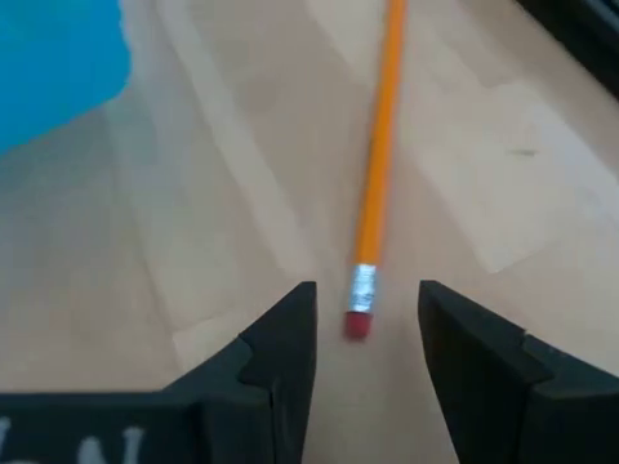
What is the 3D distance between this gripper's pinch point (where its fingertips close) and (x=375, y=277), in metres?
0.017

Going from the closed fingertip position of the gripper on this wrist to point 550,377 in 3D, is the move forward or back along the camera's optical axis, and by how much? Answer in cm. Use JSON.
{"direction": "back", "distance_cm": 5.0}

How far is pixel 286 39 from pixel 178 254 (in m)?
0.106

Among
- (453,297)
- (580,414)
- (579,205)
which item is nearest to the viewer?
(580,414)

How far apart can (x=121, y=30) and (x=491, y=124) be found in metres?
0.131

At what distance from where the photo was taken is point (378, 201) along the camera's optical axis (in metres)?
0.134

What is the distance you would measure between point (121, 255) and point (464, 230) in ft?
0.353

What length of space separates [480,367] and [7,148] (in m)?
0.136

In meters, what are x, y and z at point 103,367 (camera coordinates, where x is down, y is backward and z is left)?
(0.035, -0.110, 0.053)

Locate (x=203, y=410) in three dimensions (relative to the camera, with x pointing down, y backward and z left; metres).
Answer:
(0.015, -0.034, 0.009)

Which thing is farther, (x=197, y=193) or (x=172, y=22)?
(x=172, y=22)

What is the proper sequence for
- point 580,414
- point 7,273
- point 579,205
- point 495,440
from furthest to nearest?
point 579,205
point 7,273
point 495,440
point 580,414

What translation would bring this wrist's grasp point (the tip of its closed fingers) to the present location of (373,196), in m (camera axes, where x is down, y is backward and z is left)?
(-0.030, -0.027, -0.003)

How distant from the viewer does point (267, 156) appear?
5.75 inches

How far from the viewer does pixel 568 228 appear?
13.7 cm

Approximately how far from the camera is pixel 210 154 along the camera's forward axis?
145 mm

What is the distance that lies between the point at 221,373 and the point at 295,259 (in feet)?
0.224

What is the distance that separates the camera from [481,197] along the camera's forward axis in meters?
0.142

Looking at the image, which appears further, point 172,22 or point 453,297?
point 172,22

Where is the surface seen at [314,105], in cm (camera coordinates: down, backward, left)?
(-4.9, -15.9, -0.2)

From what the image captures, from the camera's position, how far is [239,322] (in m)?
0.117

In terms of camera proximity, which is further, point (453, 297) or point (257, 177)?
point (257, 177)

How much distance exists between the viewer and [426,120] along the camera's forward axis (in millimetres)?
158

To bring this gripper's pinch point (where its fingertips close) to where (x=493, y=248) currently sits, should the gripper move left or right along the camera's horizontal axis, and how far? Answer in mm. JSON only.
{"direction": "right", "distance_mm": 43}

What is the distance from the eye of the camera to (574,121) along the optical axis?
0.531 feet

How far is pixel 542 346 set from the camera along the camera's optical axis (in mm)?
69

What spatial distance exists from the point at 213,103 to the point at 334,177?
0.055m
